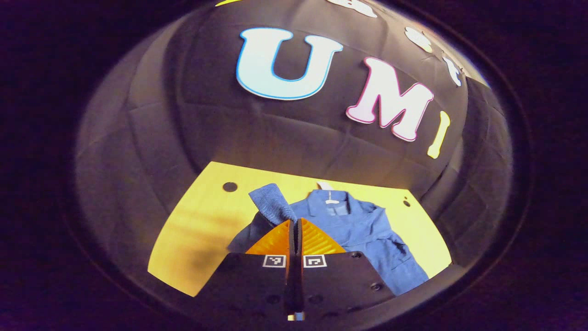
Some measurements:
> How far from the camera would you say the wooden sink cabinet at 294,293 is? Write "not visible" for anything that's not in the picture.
not visible
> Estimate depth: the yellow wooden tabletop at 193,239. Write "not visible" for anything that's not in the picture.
27.5 cm
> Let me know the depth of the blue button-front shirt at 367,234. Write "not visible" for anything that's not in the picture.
37.5 cm
